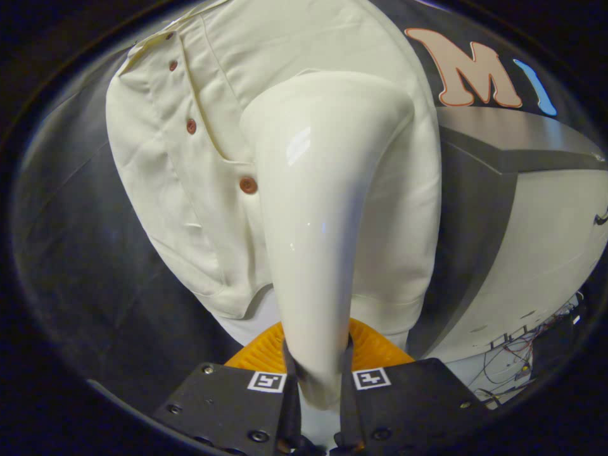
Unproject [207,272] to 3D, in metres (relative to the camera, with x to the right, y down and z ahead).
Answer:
(-0.125, 0.064, 0.241)

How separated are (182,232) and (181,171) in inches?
3.20

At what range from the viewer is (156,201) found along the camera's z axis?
20.1 centimetres

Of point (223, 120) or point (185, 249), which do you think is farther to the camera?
point (185, 249)

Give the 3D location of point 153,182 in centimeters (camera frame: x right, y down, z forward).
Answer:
(-17.2, -6.1, 18.5)

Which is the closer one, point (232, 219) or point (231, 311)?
point (232, 219)

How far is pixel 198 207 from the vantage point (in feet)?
0.623

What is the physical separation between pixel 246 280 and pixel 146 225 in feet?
0.534

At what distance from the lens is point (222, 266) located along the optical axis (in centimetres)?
22.5

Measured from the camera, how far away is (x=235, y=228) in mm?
197

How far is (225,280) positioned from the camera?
0.237m

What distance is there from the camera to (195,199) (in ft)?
0.611

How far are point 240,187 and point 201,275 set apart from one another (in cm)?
15.6

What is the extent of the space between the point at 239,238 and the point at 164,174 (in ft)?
0.402

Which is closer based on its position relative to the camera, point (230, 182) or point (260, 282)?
point (230, 182)

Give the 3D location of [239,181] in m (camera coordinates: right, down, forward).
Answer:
(-0.060, -0.049, 0.181)

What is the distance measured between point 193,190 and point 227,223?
0.171 ft

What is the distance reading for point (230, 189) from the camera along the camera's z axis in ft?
0.596

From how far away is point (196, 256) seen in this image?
9.17 inches

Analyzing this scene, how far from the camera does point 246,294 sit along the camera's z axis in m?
0.239

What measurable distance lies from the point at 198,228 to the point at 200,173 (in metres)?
0.067
